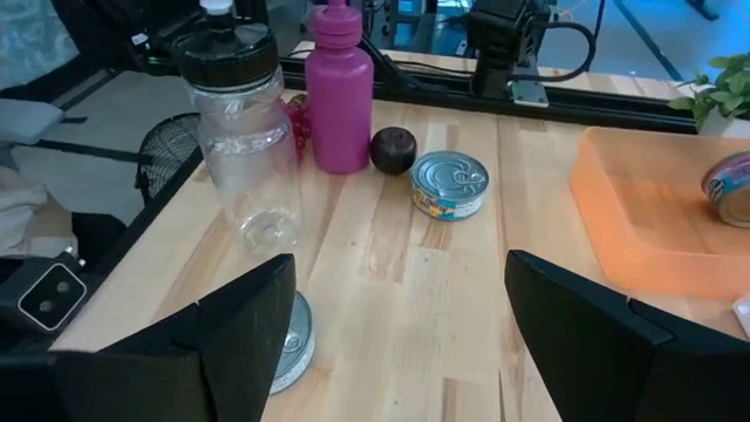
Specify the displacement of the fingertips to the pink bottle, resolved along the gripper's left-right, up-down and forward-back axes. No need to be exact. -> 2 inches left, 1 inch up and 12 inches forward in the gripper frame.
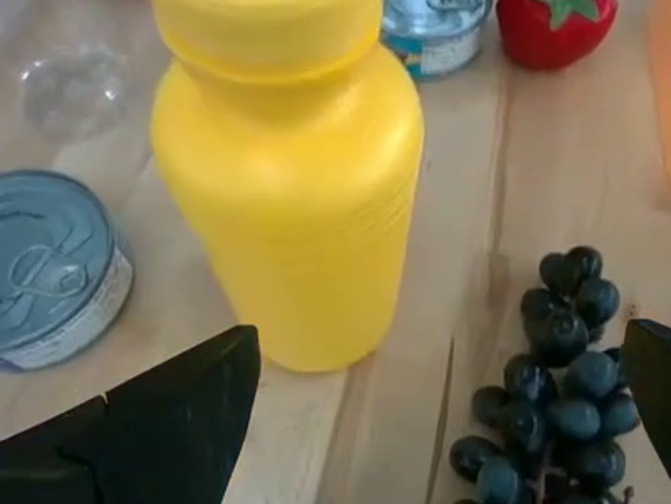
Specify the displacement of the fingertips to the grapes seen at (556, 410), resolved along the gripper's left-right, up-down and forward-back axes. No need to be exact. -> 2 inches right, 3 inches down and 3 inches forward in the gripper frame.
